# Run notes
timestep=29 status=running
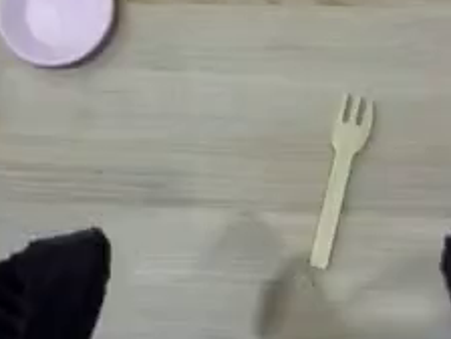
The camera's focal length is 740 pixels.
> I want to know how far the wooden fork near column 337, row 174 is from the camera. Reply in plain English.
The distance from the camera to the wooden fork near column 337, row 174 is 45.9 cm.
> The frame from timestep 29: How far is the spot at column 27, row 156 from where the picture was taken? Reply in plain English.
The picture puts the spot at column 27, row 156 at a depth of 49.5 cm.
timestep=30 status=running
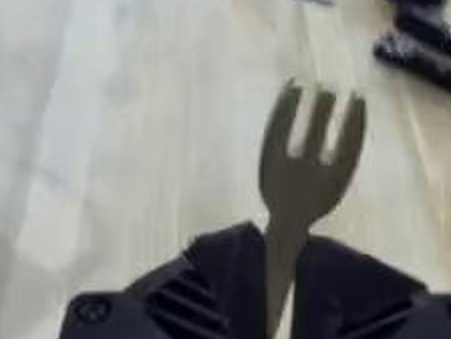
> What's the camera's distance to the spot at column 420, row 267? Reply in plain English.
The range from the camera to the spot at column 420, row 267 is 62.2 cm.
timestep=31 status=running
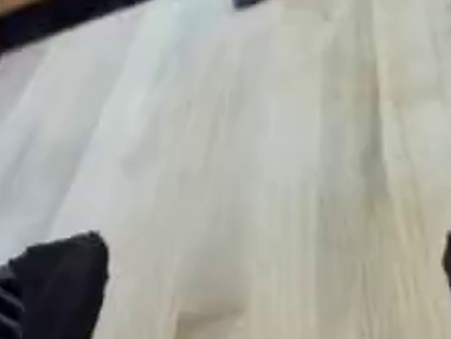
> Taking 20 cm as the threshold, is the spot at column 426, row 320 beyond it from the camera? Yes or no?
yes
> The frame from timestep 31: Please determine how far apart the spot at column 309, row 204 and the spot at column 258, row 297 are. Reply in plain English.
The Euclidean distance from the spot at column 309, row 204 to the spot at column 258, row 297 measures 7.9 cm.
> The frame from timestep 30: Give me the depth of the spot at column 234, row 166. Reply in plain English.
As far as I can tell, the spot at column 234, row 166 is 69.5 cm from the camera.
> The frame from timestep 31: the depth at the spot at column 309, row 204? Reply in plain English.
The picture puts the spot at column 309, row 204 at a depth of 48.3 cm.
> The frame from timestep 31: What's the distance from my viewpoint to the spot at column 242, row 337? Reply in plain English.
The depth of the spot at column 242, row 337 is 41.6 cm.
